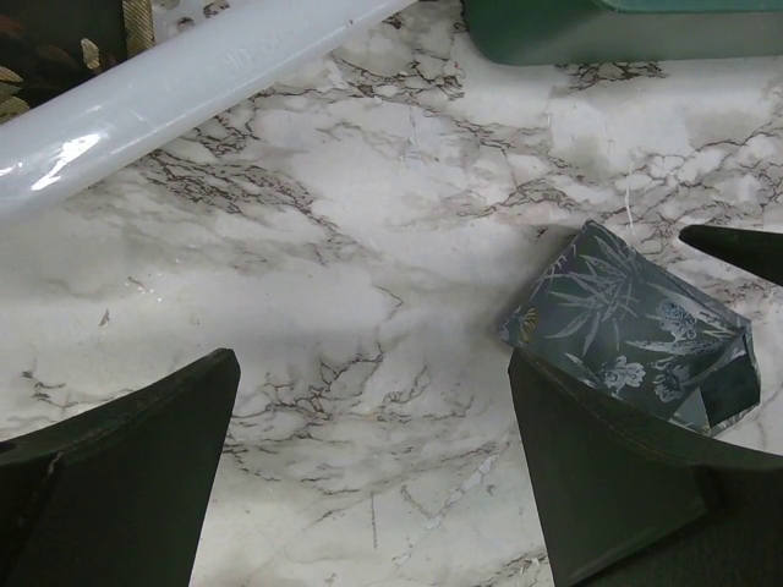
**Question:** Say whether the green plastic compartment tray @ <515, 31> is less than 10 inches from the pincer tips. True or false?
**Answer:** true

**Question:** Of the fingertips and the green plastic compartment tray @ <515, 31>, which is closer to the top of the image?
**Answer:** the green plastic compartment tray @ <515, 31>

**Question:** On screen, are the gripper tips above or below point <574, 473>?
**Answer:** above

